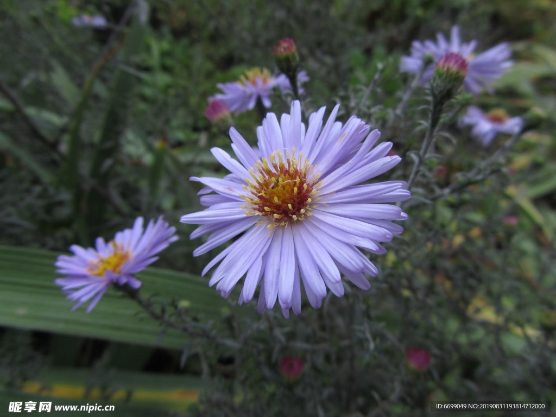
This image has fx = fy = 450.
sensor-to-purple daisy flower seen at x=299, y=209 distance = 7.1cm
the flower stem seen at x=427, y=139 distance to camera = 6.7cm
estimated depth of the unopened bud seen at x=448, y=76 = 6.6cm
dist the purple daisy flower seen at x=299, y=209 to the spot at pixel x=241, y=172 = 1.1cm
the spot at pixel x=353, y=146 distance to camera = 6.4cm
the flower disc florets seen at x=280, y=188 depth value = 7.1cm
the flower disc florets seen at x=280, y=188 → the unopened bud seen at x=448, y=76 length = 3.0cm
straight-line distance the spot at pixel x=353, y=146 to the flower stem seen at x=427, y=139 = 1.2cm
